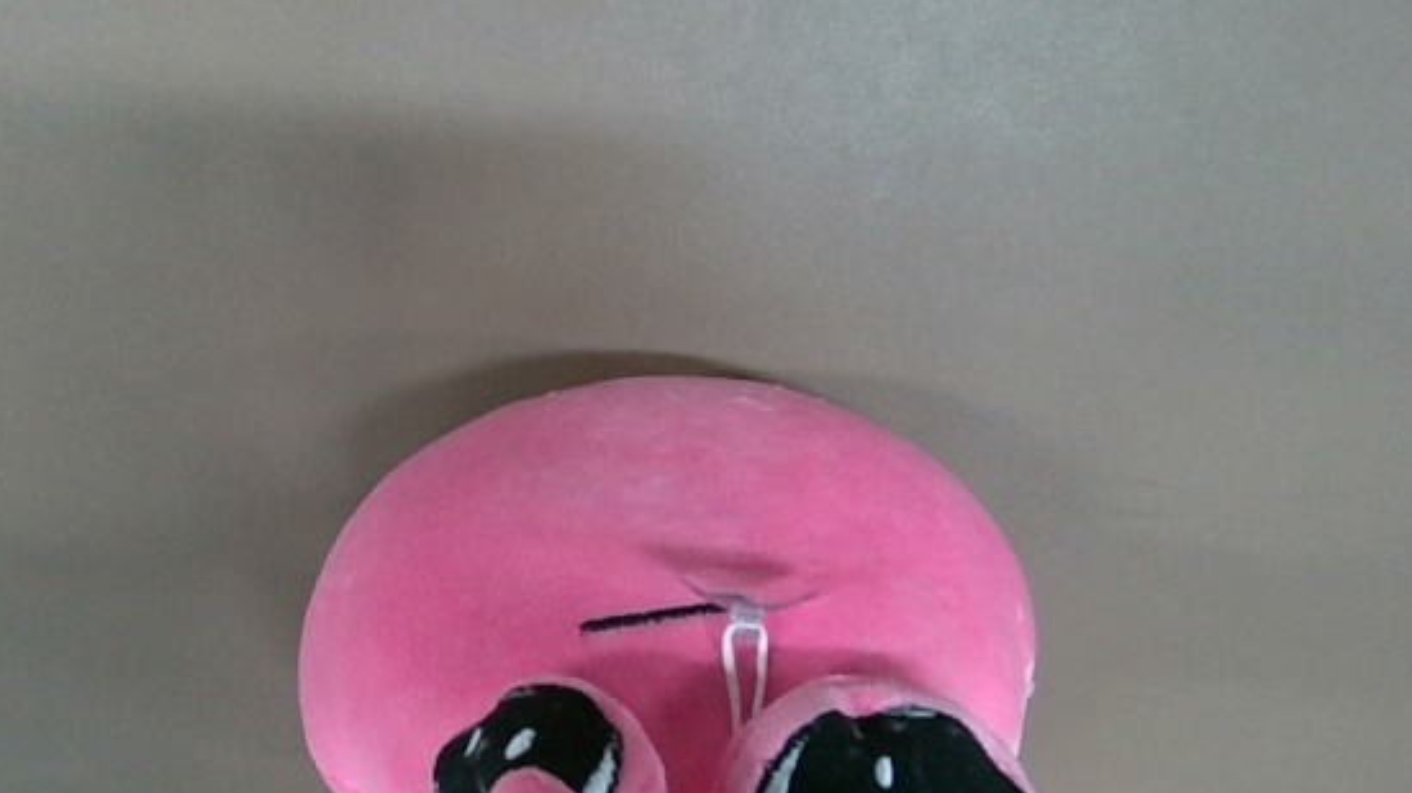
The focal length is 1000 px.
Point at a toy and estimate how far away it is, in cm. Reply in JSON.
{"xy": [691, 617], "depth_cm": 20.0}
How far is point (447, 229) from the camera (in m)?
0.282
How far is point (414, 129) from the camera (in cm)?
27.2
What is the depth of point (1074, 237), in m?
0.276
